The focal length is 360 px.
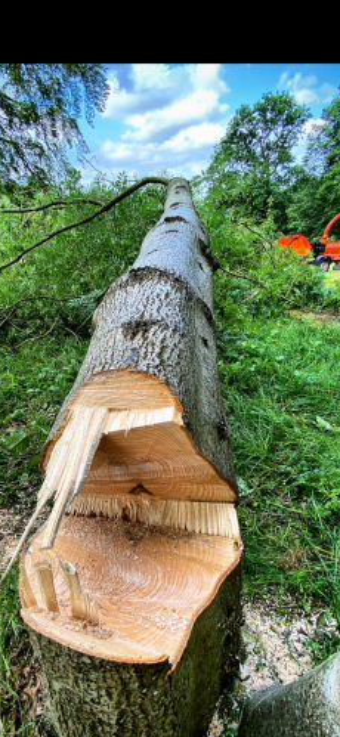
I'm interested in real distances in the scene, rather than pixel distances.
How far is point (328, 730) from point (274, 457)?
63.7 inches

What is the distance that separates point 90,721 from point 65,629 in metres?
0.33

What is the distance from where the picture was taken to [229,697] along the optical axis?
1138mm

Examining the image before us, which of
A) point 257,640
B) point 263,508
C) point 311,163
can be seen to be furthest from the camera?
point 311,163

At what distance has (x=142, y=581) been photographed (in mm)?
797

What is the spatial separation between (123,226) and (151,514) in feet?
12.4

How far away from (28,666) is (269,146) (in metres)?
35.4

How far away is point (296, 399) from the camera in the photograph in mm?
2979

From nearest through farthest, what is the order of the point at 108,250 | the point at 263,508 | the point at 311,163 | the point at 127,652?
the point at 127,652 → the point at 263,508 → the point at 108,250 → the point at 311,163

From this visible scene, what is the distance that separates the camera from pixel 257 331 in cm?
438

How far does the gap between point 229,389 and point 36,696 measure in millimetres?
2406

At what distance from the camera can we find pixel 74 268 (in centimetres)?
400

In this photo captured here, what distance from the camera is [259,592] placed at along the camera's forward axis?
1.49 meters

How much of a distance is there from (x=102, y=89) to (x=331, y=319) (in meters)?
5.82

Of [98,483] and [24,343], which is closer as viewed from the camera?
[98,483]

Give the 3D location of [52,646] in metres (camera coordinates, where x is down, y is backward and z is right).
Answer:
(0.55, -0.64, -0.23)

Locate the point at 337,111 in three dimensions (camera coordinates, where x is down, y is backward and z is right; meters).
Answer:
(-13.53, -21.81, 8.92)

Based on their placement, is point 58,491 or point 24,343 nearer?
point 58,491

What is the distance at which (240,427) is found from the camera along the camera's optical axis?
8.48 feet

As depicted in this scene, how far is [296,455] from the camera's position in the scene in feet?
7.38

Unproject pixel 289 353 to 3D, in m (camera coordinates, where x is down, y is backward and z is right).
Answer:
(-0.13, -3.87, 1.24)

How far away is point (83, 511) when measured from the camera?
39.5 inches

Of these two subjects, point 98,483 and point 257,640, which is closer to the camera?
point 98,483
